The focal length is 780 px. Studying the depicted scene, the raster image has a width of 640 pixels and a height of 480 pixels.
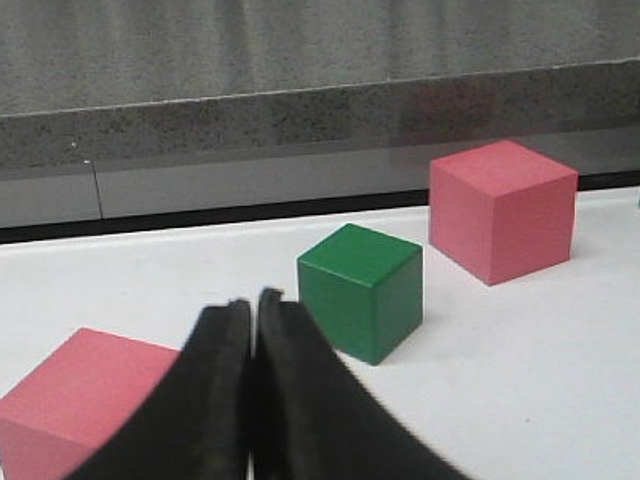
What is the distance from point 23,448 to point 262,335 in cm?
23.8

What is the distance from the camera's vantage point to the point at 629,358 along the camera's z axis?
0.410 m

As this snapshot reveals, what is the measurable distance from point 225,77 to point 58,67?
0.143 metres

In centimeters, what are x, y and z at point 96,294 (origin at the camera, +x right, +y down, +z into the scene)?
(-13.7, 3.4, 47.9)

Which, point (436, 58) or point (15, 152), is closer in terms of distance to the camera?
point (15, 152)

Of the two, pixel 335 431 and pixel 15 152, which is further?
pixel 15 152

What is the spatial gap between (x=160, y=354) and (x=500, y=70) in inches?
11.85

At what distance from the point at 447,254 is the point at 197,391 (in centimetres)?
41.7

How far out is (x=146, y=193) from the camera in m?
0.531

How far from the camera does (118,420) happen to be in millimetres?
295

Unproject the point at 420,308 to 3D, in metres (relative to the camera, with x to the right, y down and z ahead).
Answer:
(0.054, 0.036, 0.434)

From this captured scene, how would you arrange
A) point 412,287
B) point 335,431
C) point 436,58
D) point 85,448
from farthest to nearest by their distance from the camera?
point 436,58, point 412,287, point 85,448, point 335,431

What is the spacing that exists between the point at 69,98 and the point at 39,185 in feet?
0.206

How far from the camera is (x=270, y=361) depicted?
96mm

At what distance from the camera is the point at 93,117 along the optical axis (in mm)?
491

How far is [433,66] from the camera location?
1.731 ft

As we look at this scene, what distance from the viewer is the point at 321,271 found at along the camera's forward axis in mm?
405

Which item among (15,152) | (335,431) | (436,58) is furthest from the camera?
(436,58)

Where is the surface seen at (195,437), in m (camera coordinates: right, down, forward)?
(-0.012, 0.019, 0.076)

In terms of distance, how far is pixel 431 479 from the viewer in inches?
2.75

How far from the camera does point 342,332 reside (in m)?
0.413

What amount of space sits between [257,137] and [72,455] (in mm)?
270
